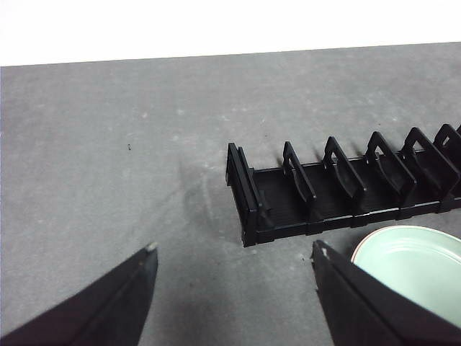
> to point at the green plate located at 415,259 how must the gripper move in left right and up down
Measure in mm. A rough figure will do. Just the number. Use signs: + is right and up.
231, -183
> Fingertips to the rack located at 295,198, what's the distance (mm)? A rough figure will do. Just the number.
368
> Give me the range from the camera to the green plate located at 415,259. Measure in mm. A rough figure will do. Just the number.
425
